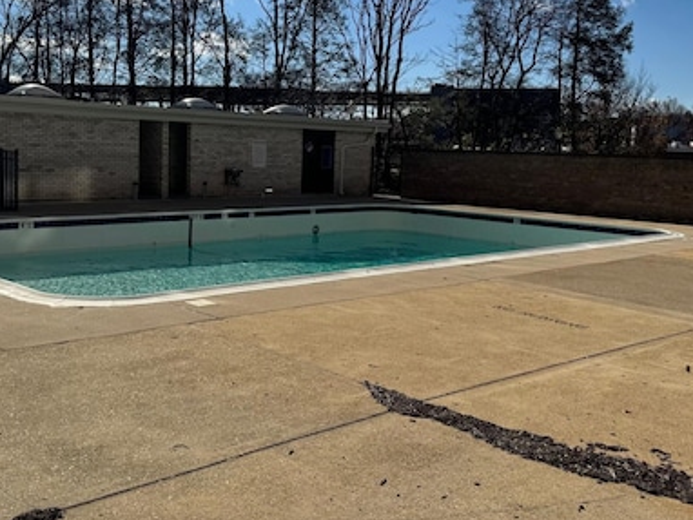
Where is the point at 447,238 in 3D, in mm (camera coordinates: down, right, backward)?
(-551, 2415, -18632)

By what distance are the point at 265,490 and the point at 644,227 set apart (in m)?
15.8

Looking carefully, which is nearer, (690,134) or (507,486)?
(507,486)

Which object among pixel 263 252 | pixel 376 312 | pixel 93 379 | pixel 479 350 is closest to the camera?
pixel 93 379

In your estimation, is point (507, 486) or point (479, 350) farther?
point (479, 350)

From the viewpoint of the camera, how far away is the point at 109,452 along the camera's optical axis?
353cm

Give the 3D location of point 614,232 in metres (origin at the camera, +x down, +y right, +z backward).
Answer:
(-0.61, 5.61, -16.54)

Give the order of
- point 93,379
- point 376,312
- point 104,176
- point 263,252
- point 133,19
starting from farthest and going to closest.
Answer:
point 133,19 > point 104,176 > point 263,252 > point 376,312 > point 93,379

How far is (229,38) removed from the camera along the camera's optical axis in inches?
1257

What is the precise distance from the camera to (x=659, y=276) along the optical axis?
32.8 feet

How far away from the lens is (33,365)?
15.5 feet

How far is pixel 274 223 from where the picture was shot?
17.2m

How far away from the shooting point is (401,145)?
27519 millimetres

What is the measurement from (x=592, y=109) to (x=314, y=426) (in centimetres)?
3029

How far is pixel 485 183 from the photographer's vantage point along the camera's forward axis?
2312 cm

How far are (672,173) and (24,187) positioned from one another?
50.9 feet

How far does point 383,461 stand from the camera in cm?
363

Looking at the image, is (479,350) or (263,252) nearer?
(479,350)

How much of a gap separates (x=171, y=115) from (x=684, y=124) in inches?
1410

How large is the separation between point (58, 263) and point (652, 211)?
14526mm

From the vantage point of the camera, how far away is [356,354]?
5.48 meters

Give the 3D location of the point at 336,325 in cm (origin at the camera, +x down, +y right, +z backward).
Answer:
(54, -9, -631)

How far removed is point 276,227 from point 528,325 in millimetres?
11097
